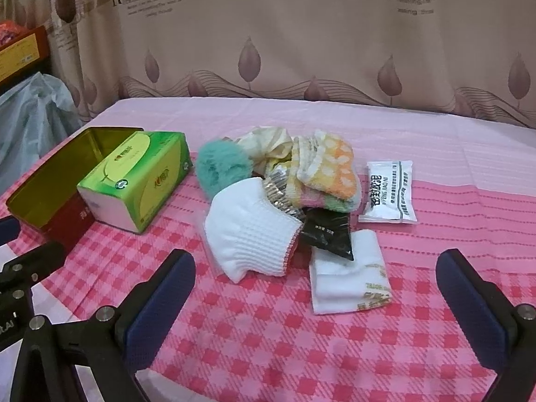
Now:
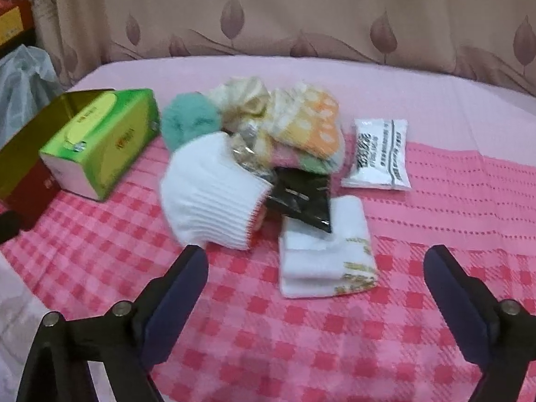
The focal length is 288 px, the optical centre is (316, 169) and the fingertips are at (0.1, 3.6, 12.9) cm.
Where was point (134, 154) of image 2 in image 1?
[169, 191]
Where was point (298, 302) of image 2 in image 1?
[326, 317]
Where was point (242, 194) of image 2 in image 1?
[278, 230]
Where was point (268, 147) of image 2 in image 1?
[297, 190]
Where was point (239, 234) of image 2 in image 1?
[277, 264]
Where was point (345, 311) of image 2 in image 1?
[366, 323]
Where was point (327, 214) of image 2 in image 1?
[349, 246]
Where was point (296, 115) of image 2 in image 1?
[321, 164]
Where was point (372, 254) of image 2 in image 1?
[386, 277]
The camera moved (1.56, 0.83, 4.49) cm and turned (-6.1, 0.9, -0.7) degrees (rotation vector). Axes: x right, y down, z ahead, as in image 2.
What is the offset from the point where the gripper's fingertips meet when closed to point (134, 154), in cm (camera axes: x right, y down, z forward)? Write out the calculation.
Same point in image 1: (169, 191)
Lens distortion: too large to triangulate
Depth ≈ 27.7 cm
Right of the camera ≈ -20.4 cm
Down from the camera ≈ -1.7 cm
From the fingertips = (right, down, depth) - fingertips = (-20.4, -1.7, 27.7) - (0.1, 3.6, 12.9) = (-20.5, -5.3, 14.8) cm
Between the fingers? no
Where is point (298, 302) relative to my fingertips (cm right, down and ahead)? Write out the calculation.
Same point in image 1: (326, 317)
Lens distortion: too large to triangulate
Depth ≈ 17.5 cm
Right of the camera ≈ -1.2 cm
Down from the camera ≈ 8.8 cm
From the fingertips = (right, down, depth) - fingertips = (-1.2, 8.8, 17.5) - (0.1, 3.6, 12.9) = (-1.3, 5.2, 4.6) cm
Between the fingers? no
